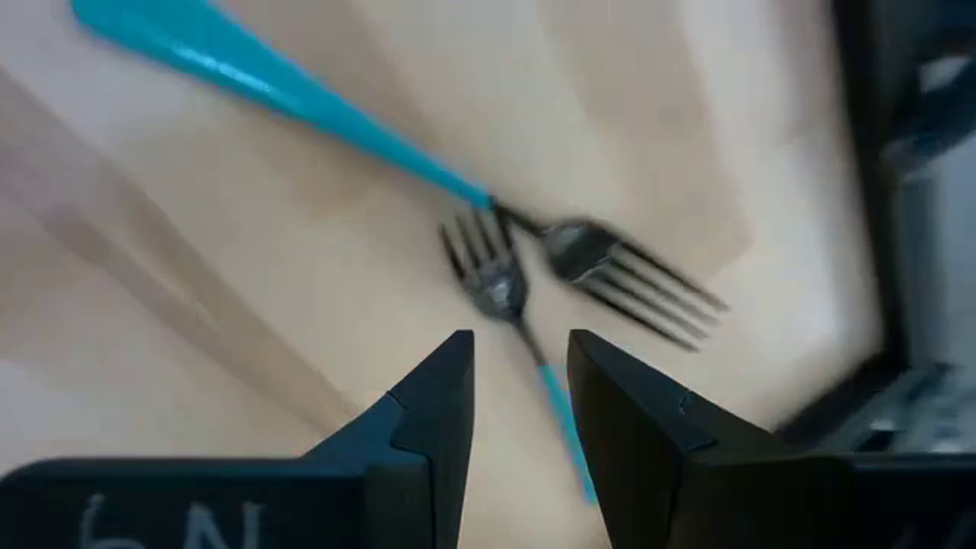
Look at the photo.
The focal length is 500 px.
| Image up/down needed from the tool axis for the blue-handled fork at (177, 31) | up |
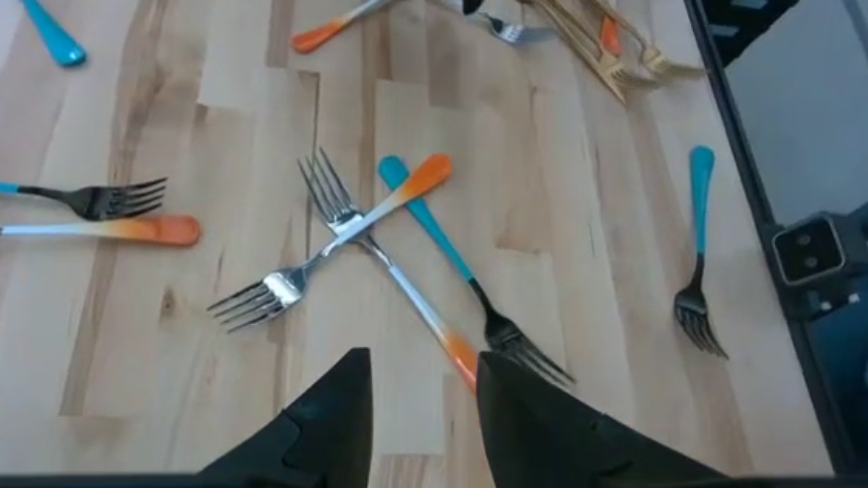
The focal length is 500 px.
| Image up/down needed from the tool axis for the orange-handled fork at (306, 41) | up |
